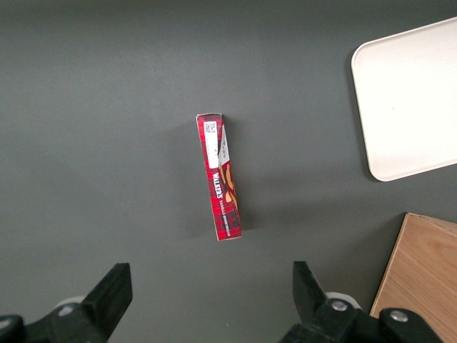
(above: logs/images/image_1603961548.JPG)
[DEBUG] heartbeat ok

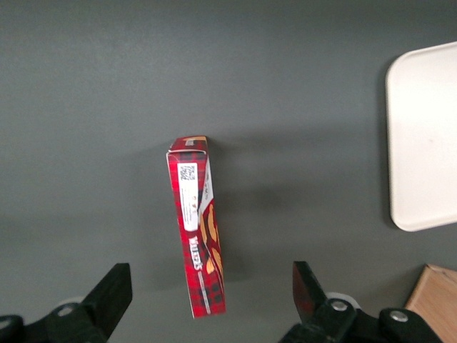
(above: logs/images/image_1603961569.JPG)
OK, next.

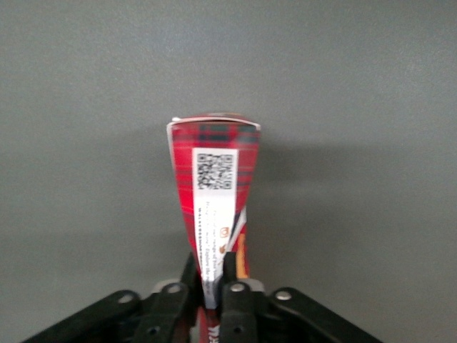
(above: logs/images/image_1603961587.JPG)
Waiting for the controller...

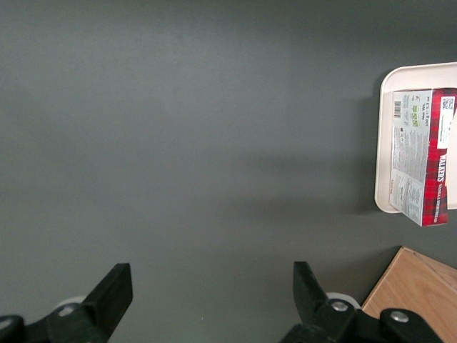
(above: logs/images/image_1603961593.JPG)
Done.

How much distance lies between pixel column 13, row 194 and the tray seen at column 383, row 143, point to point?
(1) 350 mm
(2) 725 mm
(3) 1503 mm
2

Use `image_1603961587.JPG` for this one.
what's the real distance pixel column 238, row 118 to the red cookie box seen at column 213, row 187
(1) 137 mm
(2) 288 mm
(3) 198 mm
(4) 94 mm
4

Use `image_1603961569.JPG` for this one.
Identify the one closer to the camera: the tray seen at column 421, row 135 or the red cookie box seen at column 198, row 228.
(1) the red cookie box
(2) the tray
1

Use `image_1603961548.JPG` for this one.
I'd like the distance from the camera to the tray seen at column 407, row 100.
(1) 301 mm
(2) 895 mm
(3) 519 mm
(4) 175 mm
3

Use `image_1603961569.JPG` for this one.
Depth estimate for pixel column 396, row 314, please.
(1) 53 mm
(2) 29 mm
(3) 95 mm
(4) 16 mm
3

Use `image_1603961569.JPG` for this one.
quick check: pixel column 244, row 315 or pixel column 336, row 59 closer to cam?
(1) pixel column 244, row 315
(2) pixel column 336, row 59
2

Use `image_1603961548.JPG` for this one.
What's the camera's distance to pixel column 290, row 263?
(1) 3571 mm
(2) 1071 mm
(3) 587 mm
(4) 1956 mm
3

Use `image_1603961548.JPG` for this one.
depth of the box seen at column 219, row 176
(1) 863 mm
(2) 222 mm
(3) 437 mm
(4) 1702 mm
3

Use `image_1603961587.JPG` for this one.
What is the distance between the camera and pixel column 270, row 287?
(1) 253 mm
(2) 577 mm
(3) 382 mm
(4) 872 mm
1

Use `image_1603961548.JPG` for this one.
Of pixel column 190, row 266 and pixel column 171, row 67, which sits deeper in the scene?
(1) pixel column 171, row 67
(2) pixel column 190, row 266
2

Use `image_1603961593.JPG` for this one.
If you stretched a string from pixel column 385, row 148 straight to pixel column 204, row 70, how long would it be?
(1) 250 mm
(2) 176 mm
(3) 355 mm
3

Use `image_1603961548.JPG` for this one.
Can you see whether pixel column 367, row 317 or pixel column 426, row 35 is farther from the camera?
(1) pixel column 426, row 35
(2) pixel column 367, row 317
1

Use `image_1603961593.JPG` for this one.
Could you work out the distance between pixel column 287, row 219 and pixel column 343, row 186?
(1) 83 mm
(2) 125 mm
2

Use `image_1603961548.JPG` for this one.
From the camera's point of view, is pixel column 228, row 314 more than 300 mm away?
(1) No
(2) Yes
2

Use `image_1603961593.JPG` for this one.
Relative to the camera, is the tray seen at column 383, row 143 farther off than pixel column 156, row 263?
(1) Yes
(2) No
2

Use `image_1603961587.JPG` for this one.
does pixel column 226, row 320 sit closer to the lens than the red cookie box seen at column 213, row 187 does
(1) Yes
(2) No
1

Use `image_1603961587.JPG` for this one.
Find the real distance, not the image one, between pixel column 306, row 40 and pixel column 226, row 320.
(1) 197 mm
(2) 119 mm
1

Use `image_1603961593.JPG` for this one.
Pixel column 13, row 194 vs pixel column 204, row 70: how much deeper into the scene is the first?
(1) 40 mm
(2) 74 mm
2

